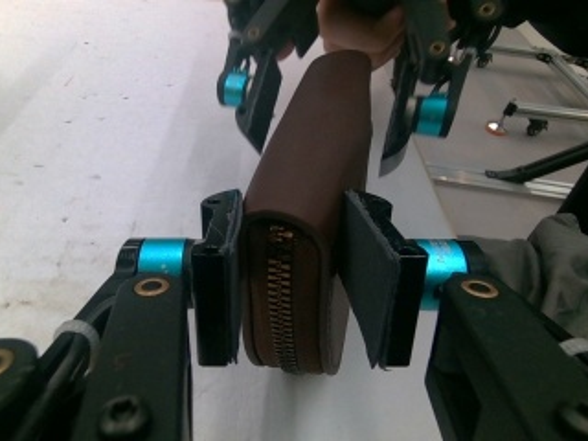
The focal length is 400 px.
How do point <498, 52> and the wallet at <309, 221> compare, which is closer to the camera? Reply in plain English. Looking at point <498, 52> and the wallet at <309, 221>, what sits nearer the lens is the wallet at <309, 221>.
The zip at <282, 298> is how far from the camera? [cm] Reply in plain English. The camera sees the zip at <282, 298> at a depth of 9.9 cm.
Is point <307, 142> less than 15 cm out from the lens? Yes.
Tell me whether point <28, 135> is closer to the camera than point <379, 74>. Yes.
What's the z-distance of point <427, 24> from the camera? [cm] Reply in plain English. The distance between the lens and point <427, 24> is 16.1 cm.
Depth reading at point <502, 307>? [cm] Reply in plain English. From where the picture was taken, point <502, 307> is about 7.1 cm away.
